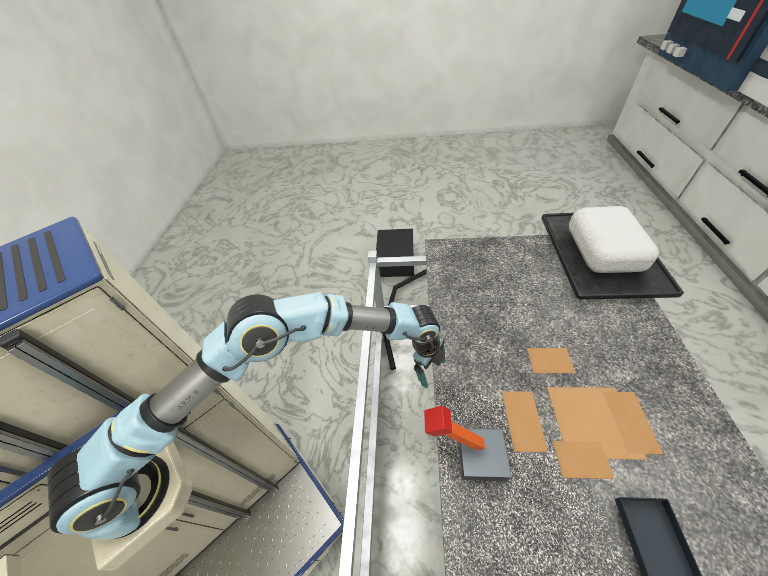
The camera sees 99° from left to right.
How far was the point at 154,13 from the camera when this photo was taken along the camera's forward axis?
3.10 m

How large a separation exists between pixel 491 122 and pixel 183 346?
4066 mm

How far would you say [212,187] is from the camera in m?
3.62

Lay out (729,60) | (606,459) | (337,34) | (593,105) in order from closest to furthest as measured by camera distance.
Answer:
(606,459) < (729,60) < (337,34) < (593,105)

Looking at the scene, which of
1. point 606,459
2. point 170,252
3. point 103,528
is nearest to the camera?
point 103,528

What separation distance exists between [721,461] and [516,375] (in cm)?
57.3

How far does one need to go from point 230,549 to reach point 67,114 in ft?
9.66

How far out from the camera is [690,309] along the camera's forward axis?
2087 mm

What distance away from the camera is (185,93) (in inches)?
137.75

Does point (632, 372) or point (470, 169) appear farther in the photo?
point (470, 169)

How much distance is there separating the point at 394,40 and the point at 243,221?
235.5cm

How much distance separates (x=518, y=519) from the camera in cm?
88.5

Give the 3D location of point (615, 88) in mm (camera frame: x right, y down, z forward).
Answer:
(2492, -2148, 3515)

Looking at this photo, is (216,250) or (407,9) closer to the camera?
(216,250)

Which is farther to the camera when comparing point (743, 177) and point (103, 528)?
point (743, 177)

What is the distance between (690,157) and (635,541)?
2943 mm

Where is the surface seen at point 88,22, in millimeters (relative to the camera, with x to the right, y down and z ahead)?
(-2222, -1997, 2455)

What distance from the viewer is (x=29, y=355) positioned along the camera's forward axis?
21.09 inches

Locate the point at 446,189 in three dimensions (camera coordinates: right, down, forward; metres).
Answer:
(0.613, -0.967, 3.204)

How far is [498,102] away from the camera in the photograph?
3.67 meters

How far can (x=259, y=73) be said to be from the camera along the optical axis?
3548 mm

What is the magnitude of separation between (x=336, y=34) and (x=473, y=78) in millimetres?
1481

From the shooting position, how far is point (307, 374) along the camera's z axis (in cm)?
202.0
